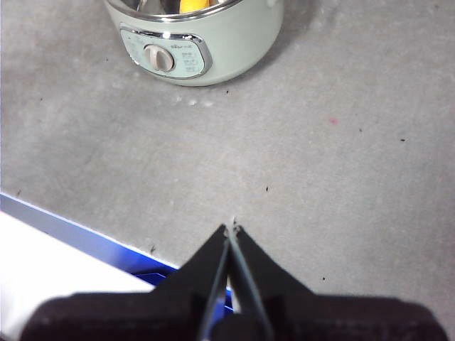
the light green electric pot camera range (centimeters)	39.0
